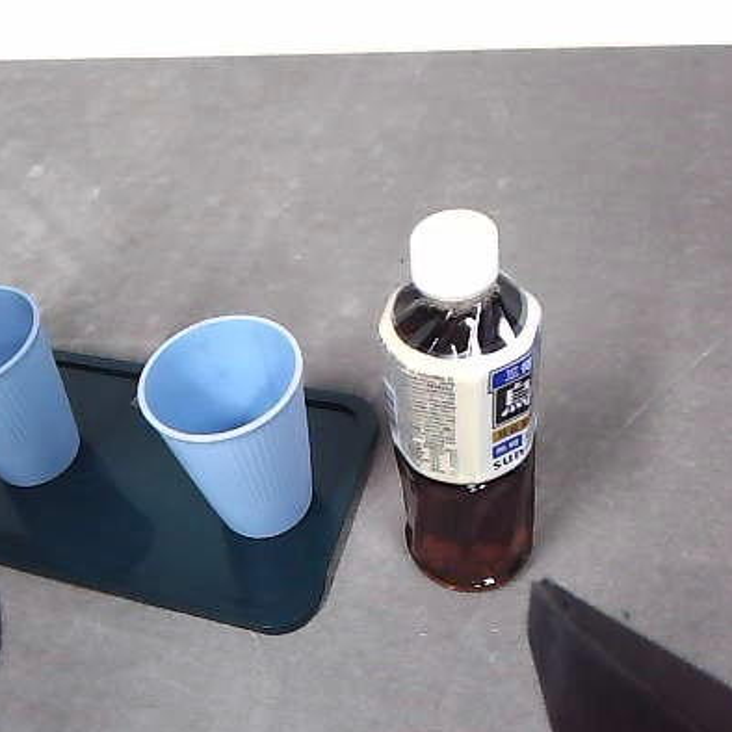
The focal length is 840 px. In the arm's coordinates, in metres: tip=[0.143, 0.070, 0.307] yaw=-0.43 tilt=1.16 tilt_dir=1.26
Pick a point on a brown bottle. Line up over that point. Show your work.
Brown bottle: pixel (459, 402)
Where the gripper would land: below the picture
Error right in the picture ≈ 0.042 m
Error up in the picture ≈ 0.159 m
Picture right, in the arm's axes = (cos(yaw), sin(yaw)) = (cos(-0.43), sin(-0.43)) = (0.909, -0.417)
Picture up, in the arm's axes = (-sin(yaw), cos(yaw)) = (0.417, 0.909)
Move = error right · picture right + error up · picture up = 0.042 · (0.909, -0.417) + 0.159 · (0.417, 0.909) = (0.104, 0.127) m
Target = tip + move = (0.143, 0.070) + (0.104, 0.127) = (0.247, 0.197) m
Length of the move = √(0.104² + 0.127²) = 0.164 m
Lined up before the move (within 0.02 m)? 0.164 ≥ 0.02, so no
